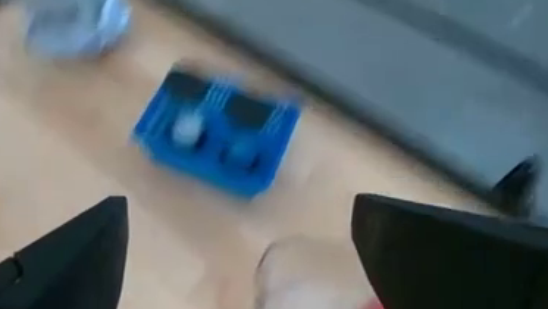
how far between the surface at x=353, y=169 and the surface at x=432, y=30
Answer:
1551 millimetres
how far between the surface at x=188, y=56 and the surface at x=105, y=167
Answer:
192 millimetres
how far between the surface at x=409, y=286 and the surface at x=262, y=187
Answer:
392 millimetres
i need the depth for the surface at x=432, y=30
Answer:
1942 millimetres
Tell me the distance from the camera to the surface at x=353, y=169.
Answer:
568 millimetres
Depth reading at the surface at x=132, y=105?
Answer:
569 millimetres
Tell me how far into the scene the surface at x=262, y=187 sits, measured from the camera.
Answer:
480 millimetres
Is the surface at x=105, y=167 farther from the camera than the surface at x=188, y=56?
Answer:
No
